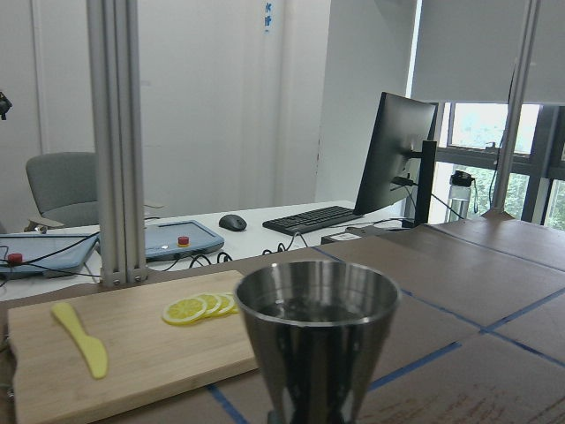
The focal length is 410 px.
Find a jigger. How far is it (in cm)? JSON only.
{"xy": [319, 344], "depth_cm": 10.3}
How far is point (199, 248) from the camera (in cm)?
107.9
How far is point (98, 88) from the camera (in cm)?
56.6
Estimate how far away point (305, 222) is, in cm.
143.1
